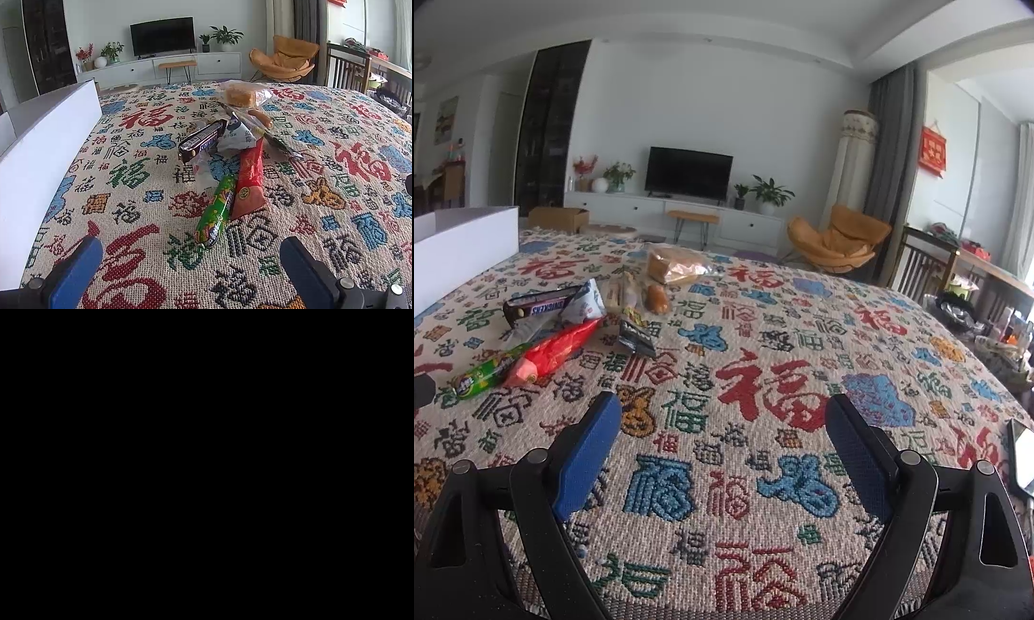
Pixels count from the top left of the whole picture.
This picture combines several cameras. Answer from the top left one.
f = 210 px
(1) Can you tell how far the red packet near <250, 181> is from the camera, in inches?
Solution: 8.6 in.
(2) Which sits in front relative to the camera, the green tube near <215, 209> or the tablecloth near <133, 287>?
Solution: The tablecloth.
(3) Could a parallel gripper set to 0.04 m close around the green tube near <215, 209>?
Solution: Yes.
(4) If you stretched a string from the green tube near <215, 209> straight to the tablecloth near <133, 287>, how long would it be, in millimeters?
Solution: 106 mm.
